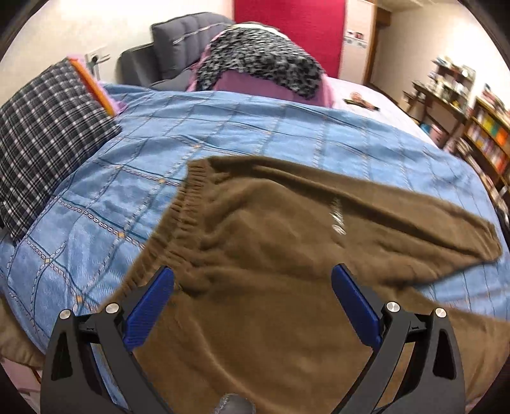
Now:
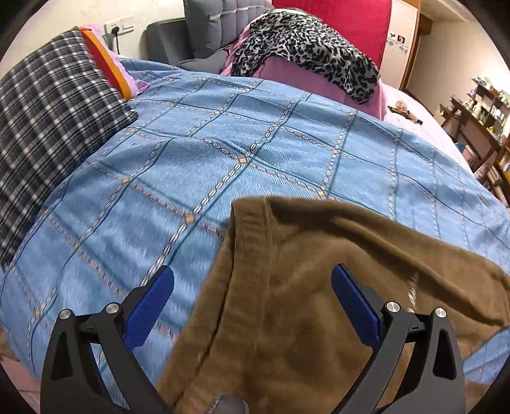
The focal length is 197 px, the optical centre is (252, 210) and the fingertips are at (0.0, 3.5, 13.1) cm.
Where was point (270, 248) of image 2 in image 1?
[208, 183]
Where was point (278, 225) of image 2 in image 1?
[215, 173]
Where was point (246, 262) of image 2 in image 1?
[193, 191]
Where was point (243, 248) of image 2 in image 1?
[191, 185]
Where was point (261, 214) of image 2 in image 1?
[203, 166]
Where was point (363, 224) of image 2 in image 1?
[283, 169]
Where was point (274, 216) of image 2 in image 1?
[213, 167]
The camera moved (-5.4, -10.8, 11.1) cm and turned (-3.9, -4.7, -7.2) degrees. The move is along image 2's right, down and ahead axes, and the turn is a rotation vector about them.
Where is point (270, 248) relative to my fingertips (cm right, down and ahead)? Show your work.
Same point in image 1: (208, 183)
Lens distortion: small
Without the rotation = (208, 183) rotated by (3.9, 4.7, 7.2) degrees = (229, 165)
Shift in y = 165 - 248 = -83 px
Pixels from centre = 165 - 210 = -45 px
Depth = (focal length × move down - pixels from centre × move ahead) / shift = (197 × (-10.8) - (-45) × 11.1) / (-83) = (-2127.6 - (-499.5)) / (-83) = -1628.1 / (-83) = 19.6 cm
Right of the camera = (x - centre x) × depth / focal length = (270 - 252) × 19.6 / 197 = 1.8 cm
Down from the camera = (y - centre y) × depth / focal length = (248 - 210) × 19.6 / 197 = 3.8 cm
From the fingertips = (right, down, depth) - fingertips = (1.8, 3.8, 19.6) - (0.0, 3.5, 13.1) = (1.8, 0.3, 6.5) cm
If I closed now, would that point be between the fingertips? no
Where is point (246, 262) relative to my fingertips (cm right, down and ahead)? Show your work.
Same point in image 1: (193, 191)
Lens distortion: small
Without the rotation = (193, 191) rotated by (3.9, 4.7, 7.2) degrees = (213, 172)
Shift in y = 172 - 262 = -90 px
Pixels from centre = 172 - 210 = -38 px
Depth = (focal length × move down - pixels from centre × move ahead) / shift = (197 × (-10.8) - (-38) × 11.1) / (-90) = (-2127.6 - (-421.8)) / (-90) = -1705.8 / (-90) = 19.0 cm
Right of the camera = (x - centre x) × depth / focal length = (246 - 252) × 19.0 / 197 = -0.6 cm
Down from the camera = (y - centre y) × depth / focal length = (262 - 210) × 19.0 / 197 = 5.0 cm
From the fingertips = (right, down, depth) - fingertips = (-0.6, 5.0, 19.0) - (0.0, 3.5, 13.1) = (-0.6, 1.5, 5.9) cm
If I closed now, would that point be between the fingertips? no
